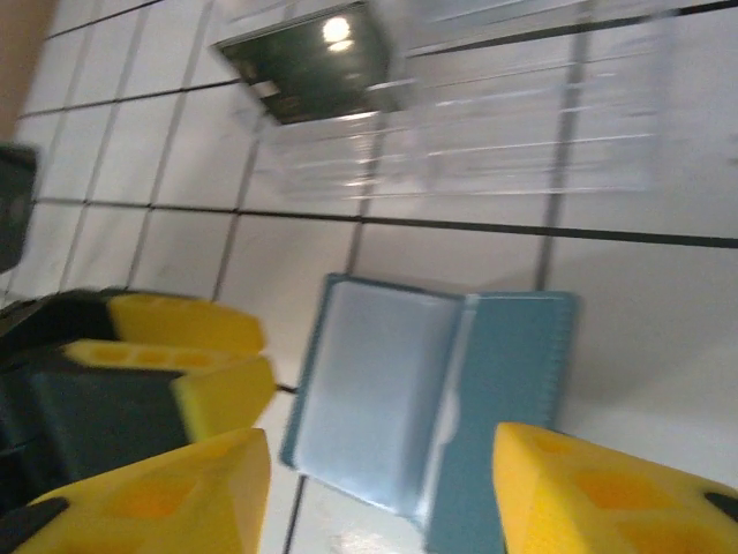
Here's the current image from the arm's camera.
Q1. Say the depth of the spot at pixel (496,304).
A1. It's about 17.8 centimetres away.

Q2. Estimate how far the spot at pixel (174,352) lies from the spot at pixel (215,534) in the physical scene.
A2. It comes to 9.2 centimetres.

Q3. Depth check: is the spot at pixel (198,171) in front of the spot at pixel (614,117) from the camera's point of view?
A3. no

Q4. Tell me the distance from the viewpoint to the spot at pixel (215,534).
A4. Roughly 6.5 centimetres from the viewpoint.

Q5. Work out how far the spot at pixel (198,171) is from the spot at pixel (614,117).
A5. Estimated: 26.9 centimetres.

